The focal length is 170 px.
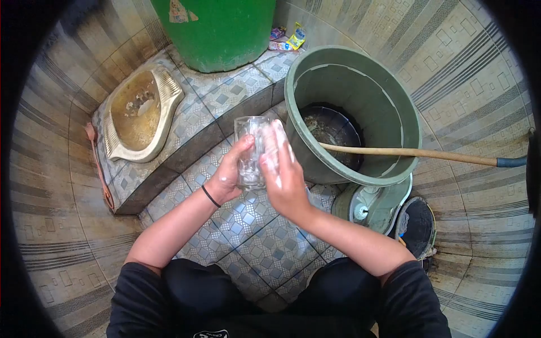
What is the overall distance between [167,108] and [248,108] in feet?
1.00

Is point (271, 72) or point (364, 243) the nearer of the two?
point (364, 243)

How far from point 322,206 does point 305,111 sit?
1.369ft

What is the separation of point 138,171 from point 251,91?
1.679ft

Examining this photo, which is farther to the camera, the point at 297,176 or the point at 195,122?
the point at 195,122

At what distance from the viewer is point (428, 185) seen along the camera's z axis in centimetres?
51.1

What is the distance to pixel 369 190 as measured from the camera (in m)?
0.71

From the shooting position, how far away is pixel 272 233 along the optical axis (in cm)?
66.7

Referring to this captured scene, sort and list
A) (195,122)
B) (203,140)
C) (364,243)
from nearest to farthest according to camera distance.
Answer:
(364,243) → (195,122) → (203,140)

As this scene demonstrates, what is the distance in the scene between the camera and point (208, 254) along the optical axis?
62.9 cm

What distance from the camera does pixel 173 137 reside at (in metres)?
0.52

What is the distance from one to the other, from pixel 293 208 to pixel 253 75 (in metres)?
0.54

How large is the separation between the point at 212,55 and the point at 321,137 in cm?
54.7

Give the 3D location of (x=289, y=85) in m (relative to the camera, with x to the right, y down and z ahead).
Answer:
(0.031, -0.185, 0.329)

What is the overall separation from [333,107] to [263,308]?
93.8 cm

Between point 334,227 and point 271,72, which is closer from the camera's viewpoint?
point 334,227

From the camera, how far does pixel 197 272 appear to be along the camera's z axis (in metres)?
0.28

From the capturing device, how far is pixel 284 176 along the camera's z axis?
28.0 cm

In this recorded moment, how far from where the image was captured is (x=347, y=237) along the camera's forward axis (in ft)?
0.88

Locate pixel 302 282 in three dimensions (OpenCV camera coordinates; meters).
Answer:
(0.116, 0.460, 0.629)

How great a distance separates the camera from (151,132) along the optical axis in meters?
0.56

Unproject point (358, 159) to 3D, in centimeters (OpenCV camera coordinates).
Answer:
(34.9, -6.0, 66.1)

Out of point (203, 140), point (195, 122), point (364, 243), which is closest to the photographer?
point (364, 243)
